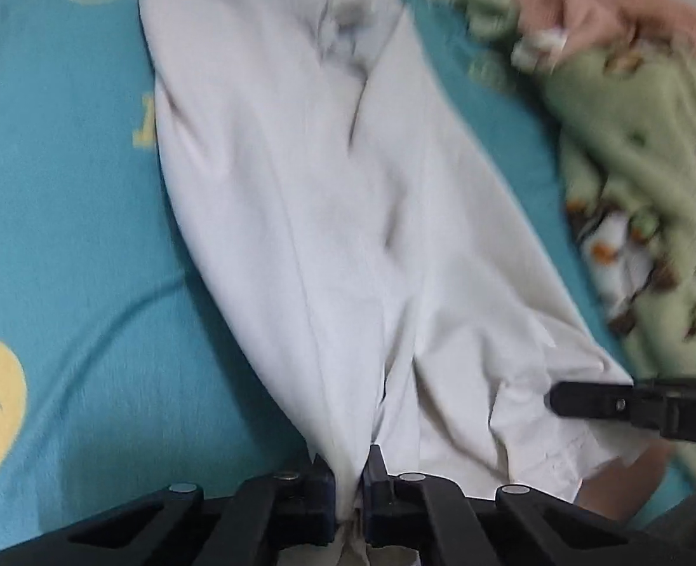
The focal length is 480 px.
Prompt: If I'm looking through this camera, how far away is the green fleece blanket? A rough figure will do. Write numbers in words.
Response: four hundred thirty-one millimetres

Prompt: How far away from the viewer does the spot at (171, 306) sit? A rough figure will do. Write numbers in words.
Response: two hundred thirty-five millimetres

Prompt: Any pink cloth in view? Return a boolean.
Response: true

